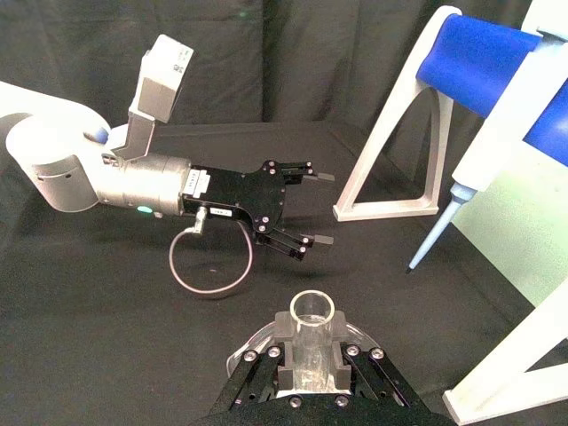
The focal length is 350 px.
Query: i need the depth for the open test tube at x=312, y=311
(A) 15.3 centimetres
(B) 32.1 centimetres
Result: A
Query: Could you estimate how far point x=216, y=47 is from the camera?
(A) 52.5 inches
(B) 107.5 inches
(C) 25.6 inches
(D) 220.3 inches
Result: C
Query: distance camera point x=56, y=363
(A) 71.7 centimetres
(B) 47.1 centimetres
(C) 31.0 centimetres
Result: C
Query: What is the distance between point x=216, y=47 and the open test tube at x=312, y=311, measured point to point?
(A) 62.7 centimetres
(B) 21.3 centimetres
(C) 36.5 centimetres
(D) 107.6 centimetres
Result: A
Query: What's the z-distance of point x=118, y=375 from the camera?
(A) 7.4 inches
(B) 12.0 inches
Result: B
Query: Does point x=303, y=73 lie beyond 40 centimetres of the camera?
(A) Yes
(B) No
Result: A
